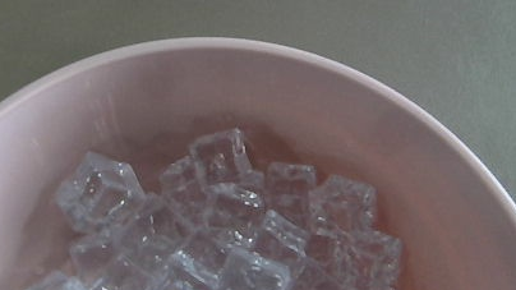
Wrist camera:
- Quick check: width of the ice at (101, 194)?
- 2.9cm.
